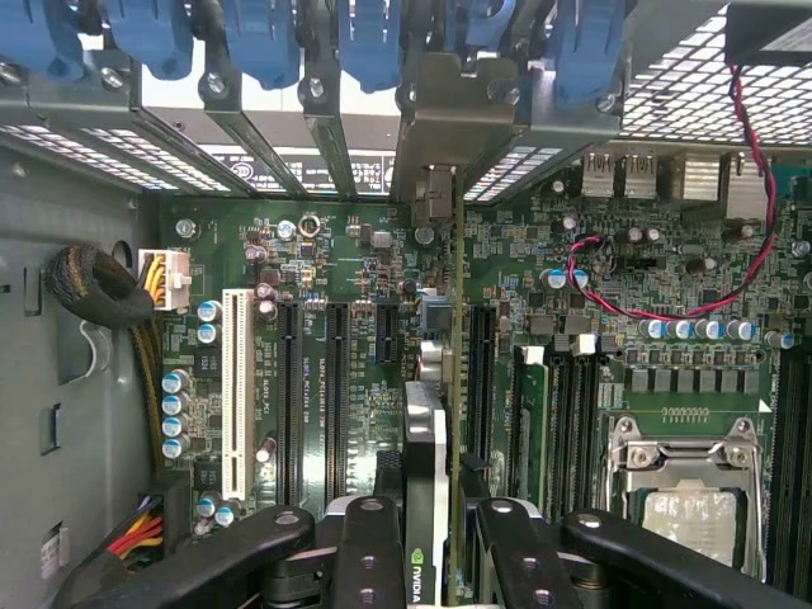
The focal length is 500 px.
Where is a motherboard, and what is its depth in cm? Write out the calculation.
Location: (322, 307)
Edges: (167, 375), (780, 371)
Apparent span = √((780 - 167)² + (375 - 371)²) = 613 px
True span ≈ 27.0 cm
Distance from the camera = focal length · true span / apparent span = 500 · 27.0 / 613 = 22.0 cm
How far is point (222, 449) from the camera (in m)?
0.20
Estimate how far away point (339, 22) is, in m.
0.09
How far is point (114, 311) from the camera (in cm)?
15.4
